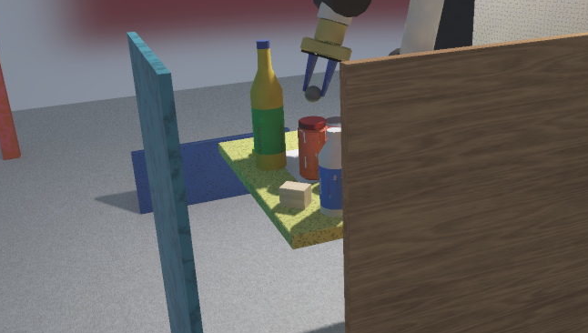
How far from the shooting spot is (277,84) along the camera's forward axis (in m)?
1.237

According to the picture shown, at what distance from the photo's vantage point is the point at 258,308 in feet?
6.681

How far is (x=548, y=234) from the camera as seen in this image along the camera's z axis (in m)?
0.836

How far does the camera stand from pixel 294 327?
6.327 ft

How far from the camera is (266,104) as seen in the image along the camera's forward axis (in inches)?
48.44

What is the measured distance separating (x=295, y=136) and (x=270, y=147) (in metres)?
0.266

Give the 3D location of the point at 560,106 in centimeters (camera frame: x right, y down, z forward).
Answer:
(37.2, -8.3, 76.2)

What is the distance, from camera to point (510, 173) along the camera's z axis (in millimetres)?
769

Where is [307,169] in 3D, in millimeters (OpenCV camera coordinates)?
(29, 7, 1210)

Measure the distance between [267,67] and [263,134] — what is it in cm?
15.3

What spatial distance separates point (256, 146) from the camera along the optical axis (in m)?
1.284

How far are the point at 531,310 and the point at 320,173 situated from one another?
0.422 meters

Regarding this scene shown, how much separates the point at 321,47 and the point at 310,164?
304 mm

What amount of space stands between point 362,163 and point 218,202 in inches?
91.51

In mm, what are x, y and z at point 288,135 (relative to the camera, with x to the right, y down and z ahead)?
(-15, -89, 1543)

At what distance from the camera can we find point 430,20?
1354 millimetres

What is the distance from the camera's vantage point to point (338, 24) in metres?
1.281

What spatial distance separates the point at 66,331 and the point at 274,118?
4.149ft
